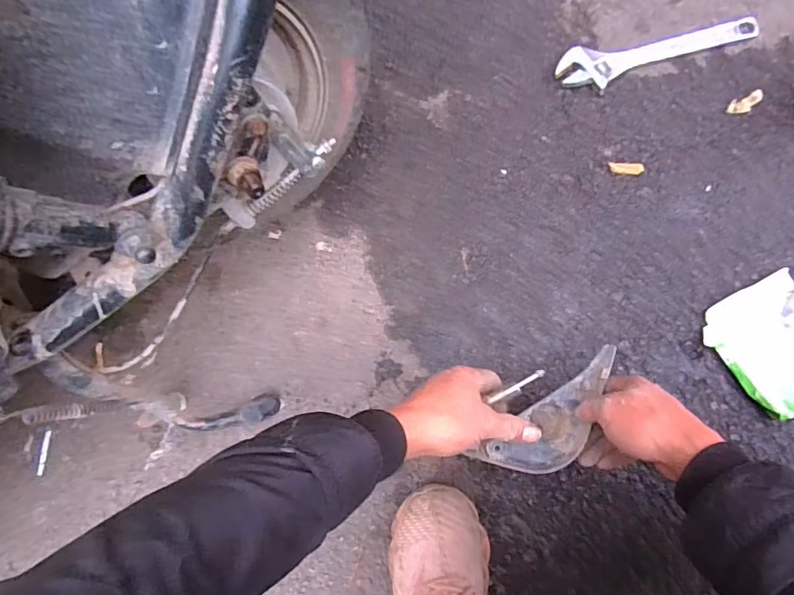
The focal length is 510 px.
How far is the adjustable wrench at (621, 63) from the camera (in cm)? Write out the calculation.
Edges: (554, 72), (756, 37)
True size parallel to the image plane ≈ 25.4 cm
Apparent size = sqrt((756 - 554)^2 + (72 - 37)^2) = 205 px
Distance = focal length * true size / apparent size = 510 * 25.4 / 205 = 63.2 cm
